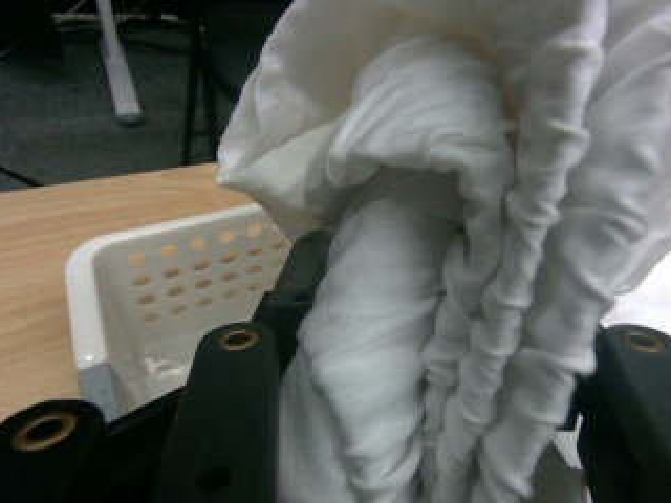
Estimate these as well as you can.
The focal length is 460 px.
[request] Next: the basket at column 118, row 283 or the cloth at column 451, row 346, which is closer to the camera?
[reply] cloth
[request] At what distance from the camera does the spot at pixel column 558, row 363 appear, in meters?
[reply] 0.059
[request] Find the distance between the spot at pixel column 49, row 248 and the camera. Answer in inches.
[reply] 12.1
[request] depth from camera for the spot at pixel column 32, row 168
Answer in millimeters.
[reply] 1223
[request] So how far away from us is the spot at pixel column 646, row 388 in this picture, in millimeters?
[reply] 57
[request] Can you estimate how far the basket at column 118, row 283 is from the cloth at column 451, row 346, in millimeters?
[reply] 200
